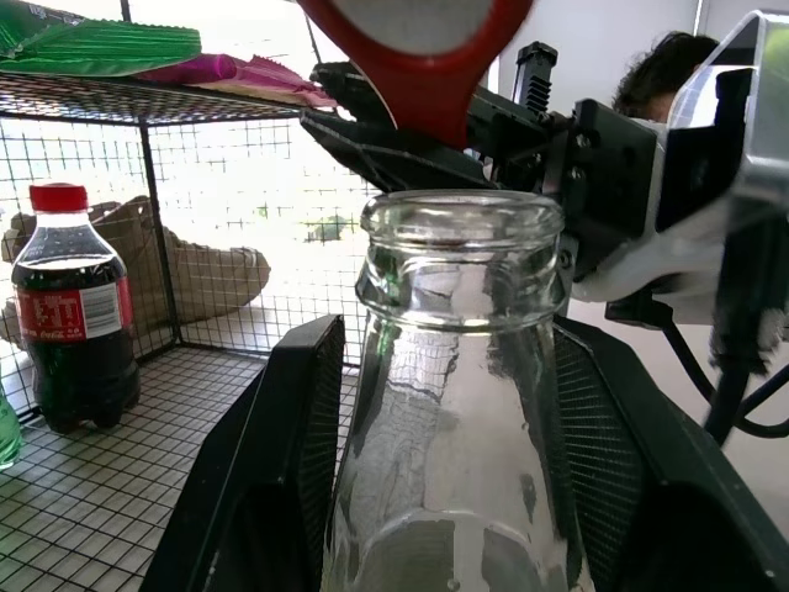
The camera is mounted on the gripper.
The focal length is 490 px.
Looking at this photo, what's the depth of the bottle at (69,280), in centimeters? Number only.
28.2
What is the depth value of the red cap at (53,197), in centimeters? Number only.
28.2
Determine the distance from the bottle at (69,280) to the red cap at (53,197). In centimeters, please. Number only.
5.0
